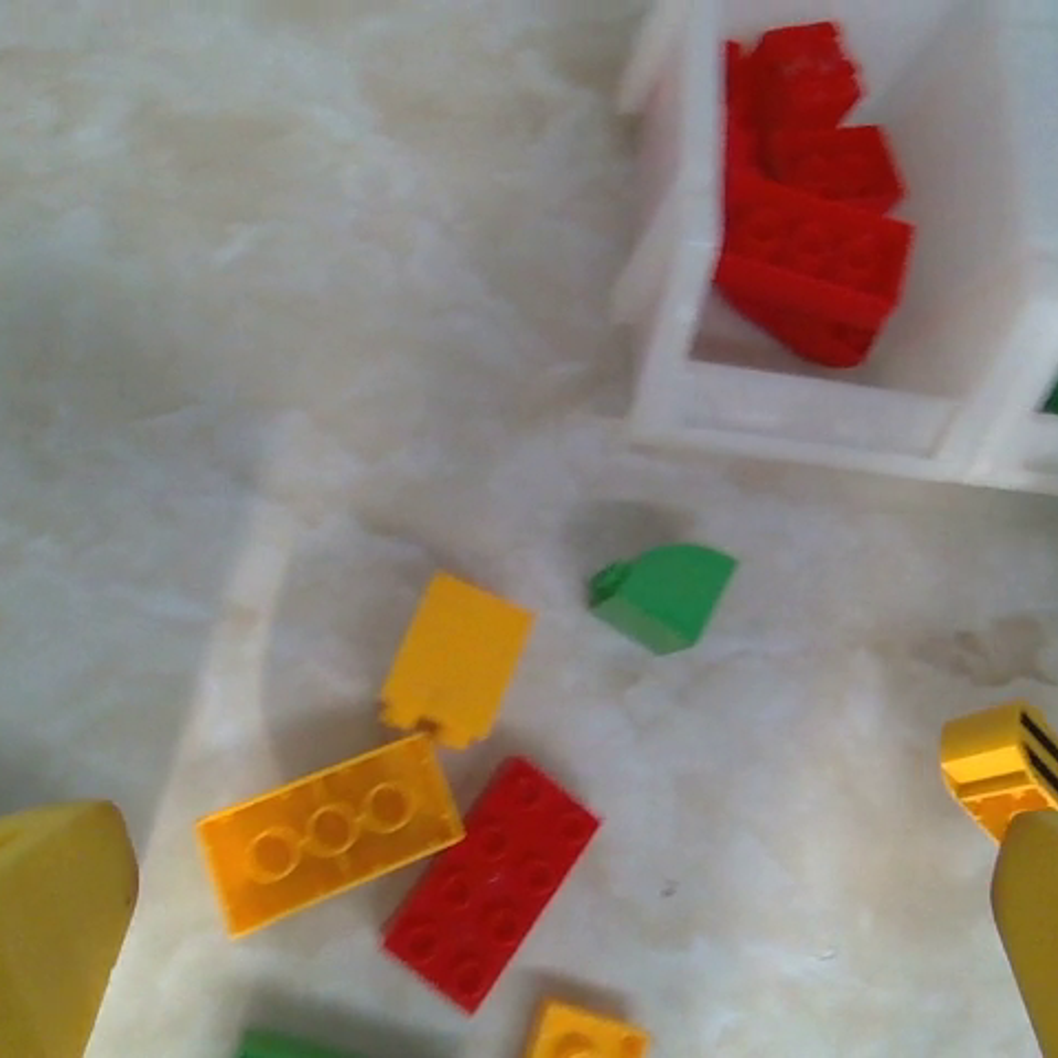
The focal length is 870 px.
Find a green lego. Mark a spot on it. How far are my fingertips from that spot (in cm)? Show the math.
Where the fingertips would meet: pixel (563, 852), depth ≈ 9.4 cm
Green lego: pixel (655, 596), depth ≈ 25.9 cm
Forward = object depth - fingertip depth = 25.9 - 9.4 = 16.5 cm
Right of the fingertips ≈ 2.9 cm
Down from the fingertips ≈ -1.6 cm
Straight-line distance = sqrt(forward^2 + right^2 + down^2) = sqrt(16.5^2 + 2.9^2 + (-1.6)^2) = 16.8 cm
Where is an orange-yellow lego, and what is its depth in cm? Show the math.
Pixel: (338, 827)
Opposite edges: (215, 879), (447, 786)
Size in pixels = sqrt((447 - 215)^2 + (879 - 786)^2) = 250 px
True size ≈ 6.4 cm
Depth = focal length * true size / size in pixels = 870 * 6.4 / 250 = 22.3 cm
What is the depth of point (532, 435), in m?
0.296
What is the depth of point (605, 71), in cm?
33.9
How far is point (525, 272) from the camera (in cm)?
31.0
